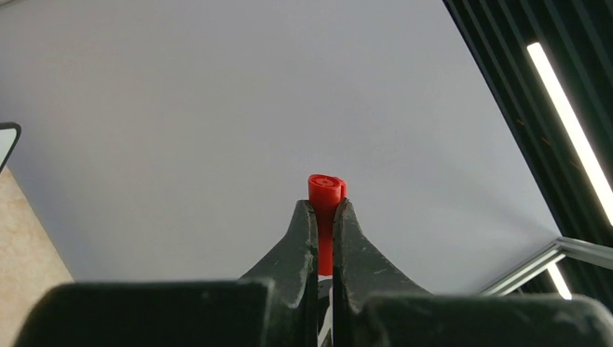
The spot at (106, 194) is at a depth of 0.813 m.
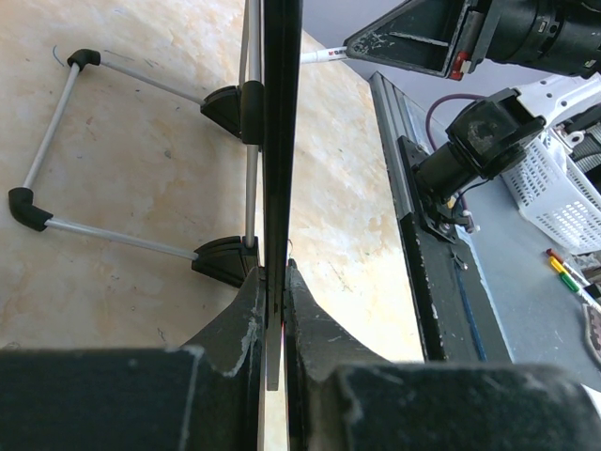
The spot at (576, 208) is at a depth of 0.853 m.
